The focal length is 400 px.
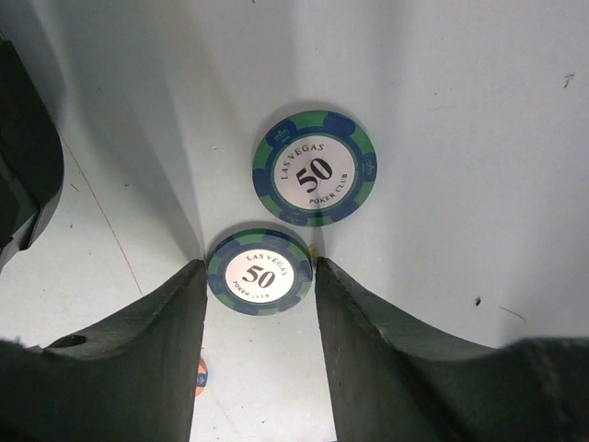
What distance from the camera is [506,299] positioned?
0.17 metres

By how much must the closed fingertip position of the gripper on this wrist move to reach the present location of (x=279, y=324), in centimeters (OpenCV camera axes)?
(0.6, 2.6, 1.8)

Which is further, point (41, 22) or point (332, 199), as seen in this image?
point (332, 199)

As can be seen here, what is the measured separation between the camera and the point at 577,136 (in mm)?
131

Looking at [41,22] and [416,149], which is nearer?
[41,22]

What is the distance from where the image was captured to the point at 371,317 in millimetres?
91

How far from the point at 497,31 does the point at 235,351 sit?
0.492ft

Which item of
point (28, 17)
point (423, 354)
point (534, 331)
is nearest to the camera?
point (423, 354)

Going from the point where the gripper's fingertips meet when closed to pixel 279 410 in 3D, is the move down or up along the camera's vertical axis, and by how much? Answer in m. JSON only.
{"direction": "down", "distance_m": 0.078}

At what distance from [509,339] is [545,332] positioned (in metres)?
0.01

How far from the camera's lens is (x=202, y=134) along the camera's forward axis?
12.2cm

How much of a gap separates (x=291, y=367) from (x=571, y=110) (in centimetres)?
14.3

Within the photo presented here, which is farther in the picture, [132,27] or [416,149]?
[416,149]

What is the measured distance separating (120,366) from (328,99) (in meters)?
0.09

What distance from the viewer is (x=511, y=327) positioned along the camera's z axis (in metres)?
0.17

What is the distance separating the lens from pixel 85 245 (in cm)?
14.0

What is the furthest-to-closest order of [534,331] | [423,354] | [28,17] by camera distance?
[534,331] → [28,17] → [423,354]

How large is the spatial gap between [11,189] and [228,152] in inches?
2.40

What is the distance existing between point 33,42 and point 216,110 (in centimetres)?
5.4

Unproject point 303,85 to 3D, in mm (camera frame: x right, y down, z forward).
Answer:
(2, -40, 116)

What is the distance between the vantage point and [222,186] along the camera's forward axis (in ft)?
0.43

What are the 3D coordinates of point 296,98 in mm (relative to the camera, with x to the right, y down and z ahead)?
(0, -36, 118)

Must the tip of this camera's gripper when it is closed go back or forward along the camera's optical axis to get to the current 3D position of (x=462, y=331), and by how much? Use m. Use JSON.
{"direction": "forward", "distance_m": 0.026}

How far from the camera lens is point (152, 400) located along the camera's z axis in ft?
0.24

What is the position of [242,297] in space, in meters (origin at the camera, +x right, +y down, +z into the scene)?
(-0.021, 0.030, 0.156)

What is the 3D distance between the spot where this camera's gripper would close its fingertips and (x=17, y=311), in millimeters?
105

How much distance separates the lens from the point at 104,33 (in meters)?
0.10
